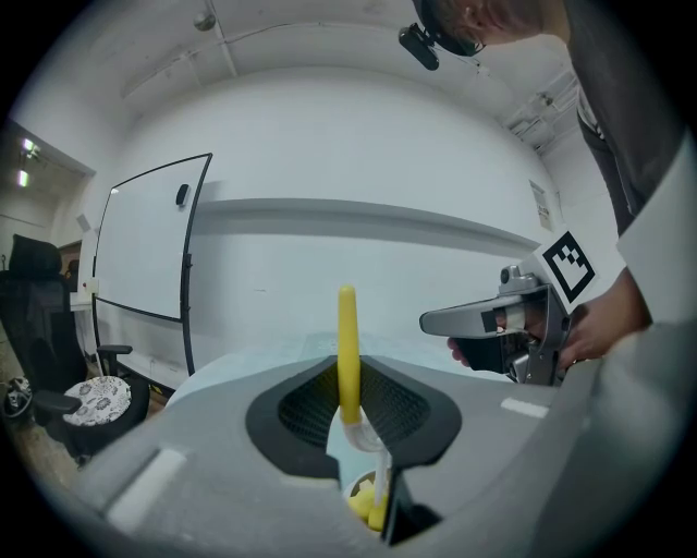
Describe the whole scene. A gripper with black textured fingers holds a yellow-handled item above a pale blue surface in a white-walled room. On the right, a person leans in, holding another grey gripper device with a black and white square marker on it. A whiteboard on a stand and a black office chair are on the left.
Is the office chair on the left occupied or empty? No one is sitting in the chair; it has only a cushion on its seat.
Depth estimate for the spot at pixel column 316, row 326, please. 94.9 cm.
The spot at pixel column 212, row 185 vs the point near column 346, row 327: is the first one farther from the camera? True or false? True.
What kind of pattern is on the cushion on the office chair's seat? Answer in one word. Floral
